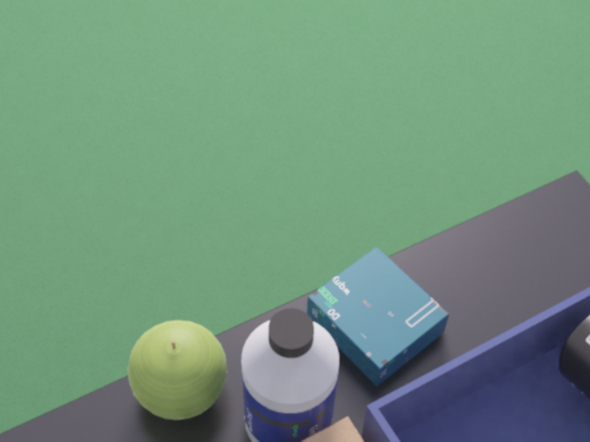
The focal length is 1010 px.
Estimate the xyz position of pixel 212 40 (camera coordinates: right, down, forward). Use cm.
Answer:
(-15.7, -34.5, 194.0)

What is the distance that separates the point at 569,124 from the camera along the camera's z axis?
1.833 metres

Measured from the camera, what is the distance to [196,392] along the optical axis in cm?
72.5

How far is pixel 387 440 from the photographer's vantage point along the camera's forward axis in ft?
2.253

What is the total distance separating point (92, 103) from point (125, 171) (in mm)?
171

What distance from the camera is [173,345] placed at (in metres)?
0.722

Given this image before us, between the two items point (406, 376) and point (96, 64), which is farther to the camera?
point (96, 64)

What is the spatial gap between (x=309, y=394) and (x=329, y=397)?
29mm

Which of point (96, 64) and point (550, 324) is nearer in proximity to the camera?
point (550, 324)

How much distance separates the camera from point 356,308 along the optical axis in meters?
0.793

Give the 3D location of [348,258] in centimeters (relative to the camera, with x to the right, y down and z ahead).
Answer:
(8.8, 6.1, 165.9)

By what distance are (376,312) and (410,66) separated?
3.895 feet

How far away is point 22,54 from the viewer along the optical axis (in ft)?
6.265

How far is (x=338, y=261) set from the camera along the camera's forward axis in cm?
165.5

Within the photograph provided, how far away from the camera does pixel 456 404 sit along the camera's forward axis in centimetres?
77.6

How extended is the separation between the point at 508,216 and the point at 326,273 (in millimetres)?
776
